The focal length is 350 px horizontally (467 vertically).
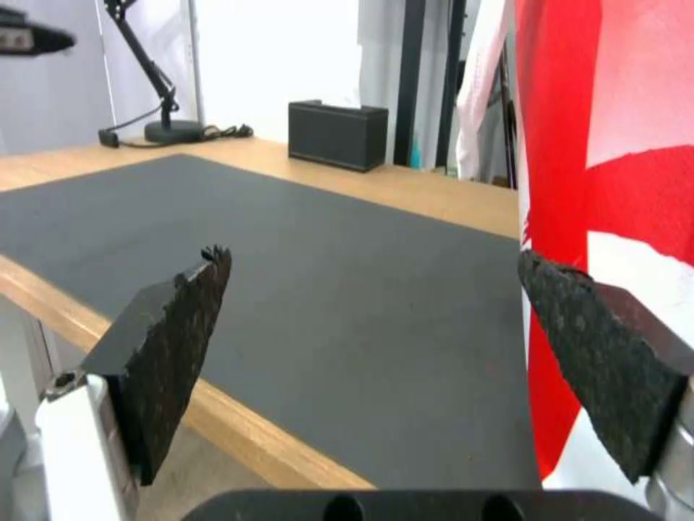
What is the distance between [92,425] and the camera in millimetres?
64

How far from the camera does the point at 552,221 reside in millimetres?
176

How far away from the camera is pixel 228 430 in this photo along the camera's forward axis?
0.794 feet

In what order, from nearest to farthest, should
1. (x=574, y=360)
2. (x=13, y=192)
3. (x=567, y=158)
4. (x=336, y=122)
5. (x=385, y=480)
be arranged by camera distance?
(x=574, y=360) < (x=567, y=158) < (x=385, y=480) < (x=13, y=192) < (x=336, y=122)

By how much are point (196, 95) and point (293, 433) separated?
1.019 metres

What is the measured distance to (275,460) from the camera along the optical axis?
22.5 centimetres

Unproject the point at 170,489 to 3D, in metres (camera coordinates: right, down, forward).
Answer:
(-0.519, 0.496, 1.016)

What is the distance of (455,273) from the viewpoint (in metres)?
0.418

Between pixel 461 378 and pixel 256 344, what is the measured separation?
17.2 cm

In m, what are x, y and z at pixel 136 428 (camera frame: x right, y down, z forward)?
(-0.047, 0.028, 0.077)

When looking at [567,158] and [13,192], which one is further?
[13,192]

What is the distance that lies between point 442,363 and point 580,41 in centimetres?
19.7

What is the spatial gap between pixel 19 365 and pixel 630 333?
0.908 metres

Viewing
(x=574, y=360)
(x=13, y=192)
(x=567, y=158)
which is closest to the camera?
(x=574, y=360)

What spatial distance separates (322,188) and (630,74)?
54.0cm

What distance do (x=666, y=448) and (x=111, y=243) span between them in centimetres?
51.4

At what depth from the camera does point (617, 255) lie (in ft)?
0.474

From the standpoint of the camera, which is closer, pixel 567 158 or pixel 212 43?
pixel 567 158

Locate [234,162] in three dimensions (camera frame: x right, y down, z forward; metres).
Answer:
(-0.248, -0.161, 0.761)

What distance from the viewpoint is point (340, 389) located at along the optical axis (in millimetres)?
268

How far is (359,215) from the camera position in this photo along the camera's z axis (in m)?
0.555

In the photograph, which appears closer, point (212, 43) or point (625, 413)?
point (625, 413)

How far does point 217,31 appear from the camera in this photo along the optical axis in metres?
0.983
